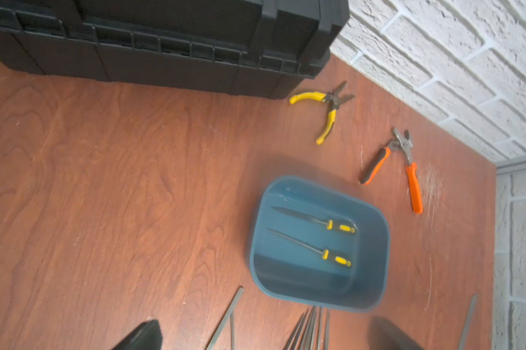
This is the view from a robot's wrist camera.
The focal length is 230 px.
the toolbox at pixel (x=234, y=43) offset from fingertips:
left 1.5 inches, up 4.8 inches and forward 10.3 inches
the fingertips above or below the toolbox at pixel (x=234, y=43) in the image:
below
